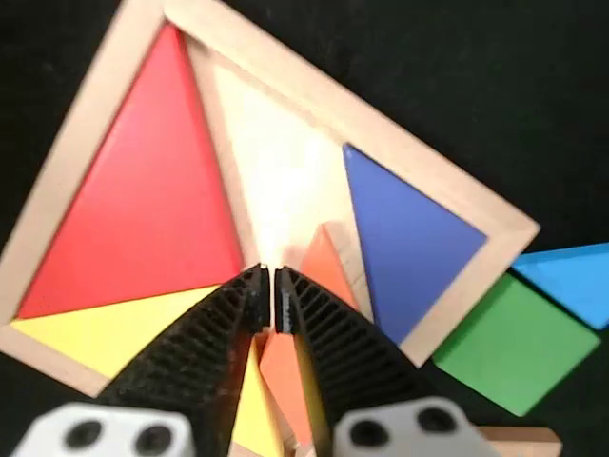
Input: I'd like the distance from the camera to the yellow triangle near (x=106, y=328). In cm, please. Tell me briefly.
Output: That's 13.6 cm.
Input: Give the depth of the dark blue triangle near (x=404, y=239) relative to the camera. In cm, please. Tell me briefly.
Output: 12.6 cm or so.
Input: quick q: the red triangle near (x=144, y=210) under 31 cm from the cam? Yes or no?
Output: Yes.
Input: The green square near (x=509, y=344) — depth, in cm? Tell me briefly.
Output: Close to 13.6 cm.
